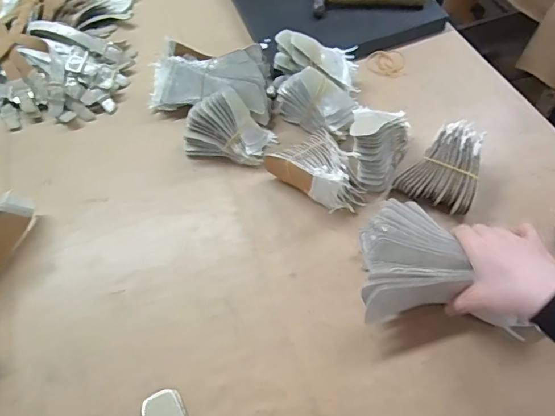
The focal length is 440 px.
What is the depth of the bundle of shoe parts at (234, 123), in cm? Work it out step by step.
Opposite edges: (183, 137), (277, 137)
Actual size ~ 12.7 cm
Apparent size = 277 - 183 = 94 px
Distance from the camera = focal length * actual size / apparent size = 440 * 12.7 / 94 = 59.4 cm
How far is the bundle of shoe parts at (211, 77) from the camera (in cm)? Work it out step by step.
Opposite edges: (153, 72), (267, 85)
Actual size ~ 17.0 cm
Apparent size = sqrt((267 - 153)**2 + (85 - 72)**2) = 115 px
Distance from the camera = focal length * actual size / apparent size = 440 * 17.0 / 115 = 65.0 cm
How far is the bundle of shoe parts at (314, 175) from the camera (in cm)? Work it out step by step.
Opposite edges: (317, 130), (354, 212)
Actual size ~ 11.5 cm
Apparent size = sqrt((354 - 317)**2 + (212 - 130)**2) = 90 px
Distance from the camera = focal length * actual size / apparent size = 440 * 11.5 / 90 = 56.2 cm
